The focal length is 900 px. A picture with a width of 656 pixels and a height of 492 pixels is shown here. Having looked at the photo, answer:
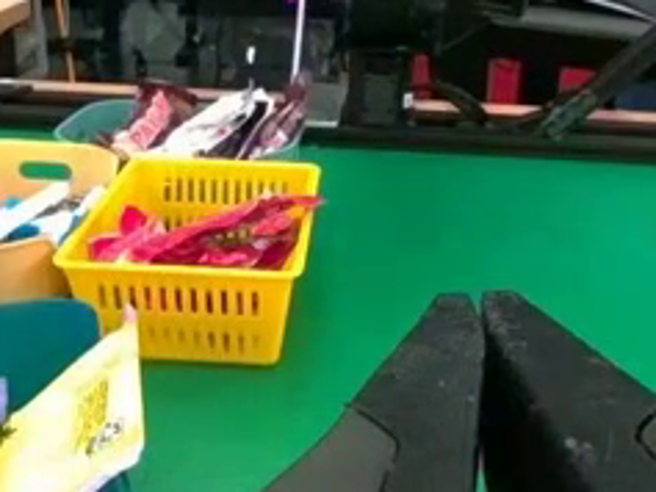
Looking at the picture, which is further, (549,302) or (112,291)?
(549,302)

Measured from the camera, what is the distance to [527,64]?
108.4 centimetres

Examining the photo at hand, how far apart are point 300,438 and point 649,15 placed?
81.2 centimetres

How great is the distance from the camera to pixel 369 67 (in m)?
0.736

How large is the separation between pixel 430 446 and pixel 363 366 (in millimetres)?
379

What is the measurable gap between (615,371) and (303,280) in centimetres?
44.8

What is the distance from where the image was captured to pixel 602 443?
0.068m

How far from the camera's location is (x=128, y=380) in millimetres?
287

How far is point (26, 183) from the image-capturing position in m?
0.559

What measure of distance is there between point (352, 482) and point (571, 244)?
54.7 cm

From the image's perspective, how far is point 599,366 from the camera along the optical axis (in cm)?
8.3

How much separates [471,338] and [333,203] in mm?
550

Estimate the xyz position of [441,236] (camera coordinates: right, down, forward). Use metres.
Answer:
(0.075, -0.007, 0.588)

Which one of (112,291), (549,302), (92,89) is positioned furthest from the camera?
(92,89)

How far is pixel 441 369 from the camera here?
8.2 centimetres

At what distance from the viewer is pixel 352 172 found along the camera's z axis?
696mm

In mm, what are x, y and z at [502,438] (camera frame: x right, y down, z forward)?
(17, 18, 86)

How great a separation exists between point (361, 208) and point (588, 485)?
569 mm

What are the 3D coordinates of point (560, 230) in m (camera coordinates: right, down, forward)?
(0.159, -0.011, 0.605)

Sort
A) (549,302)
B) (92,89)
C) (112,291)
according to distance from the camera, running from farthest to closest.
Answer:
1. (92,89)
2. (549,302)
3. (112,291)

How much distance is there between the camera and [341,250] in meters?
0.565

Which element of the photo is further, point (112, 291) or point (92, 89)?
point (92, 89)
